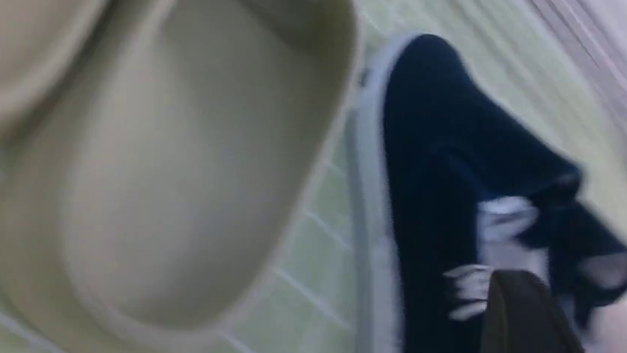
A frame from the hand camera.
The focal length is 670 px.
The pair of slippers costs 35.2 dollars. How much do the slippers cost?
35.2 dollars
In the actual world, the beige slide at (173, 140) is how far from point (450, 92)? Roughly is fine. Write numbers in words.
Eighteen centimetres
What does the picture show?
A blurry close-up shows beige, curved slipper-like objects beside a dark navy slide with white markings on a greenish tiled floor.
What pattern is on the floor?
A grid of pale lines
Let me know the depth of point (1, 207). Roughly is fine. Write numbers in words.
Nineteen centimetres
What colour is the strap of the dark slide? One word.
Navy
